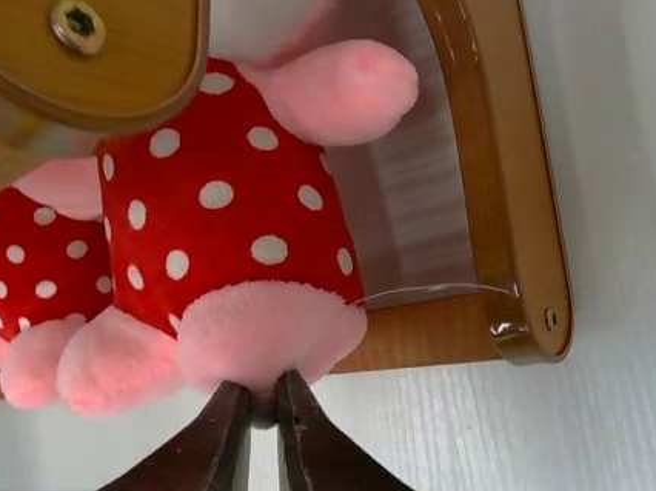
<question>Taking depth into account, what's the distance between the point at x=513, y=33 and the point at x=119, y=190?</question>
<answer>About 11.9cm</answer>
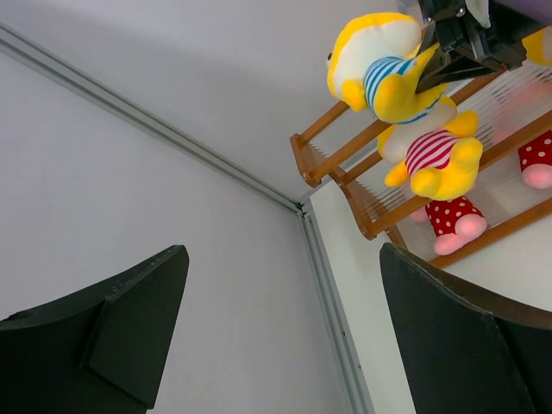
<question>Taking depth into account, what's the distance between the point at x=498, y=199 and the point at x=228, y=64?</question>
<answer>About 54.0cm</answer>
